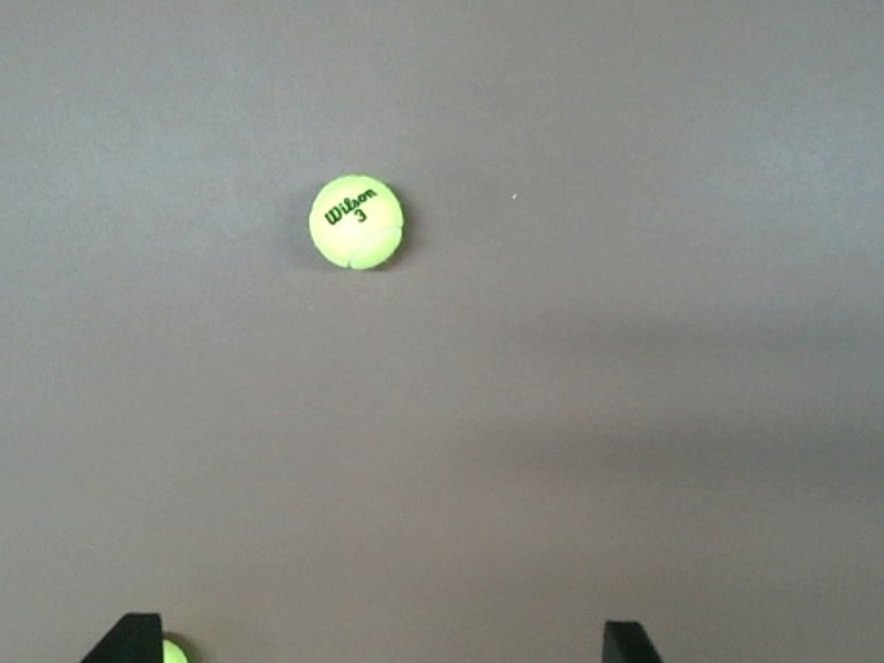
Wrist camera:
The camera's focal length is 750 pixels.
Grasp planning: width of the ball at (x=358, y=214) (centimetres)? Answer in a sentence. The width across the ball at (x=358, y=214) works out to 6.7 cm.
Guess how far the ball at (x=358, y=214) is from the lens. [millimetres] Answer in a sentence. The depth of the ball at (x=358, y=214) is 527 mm.
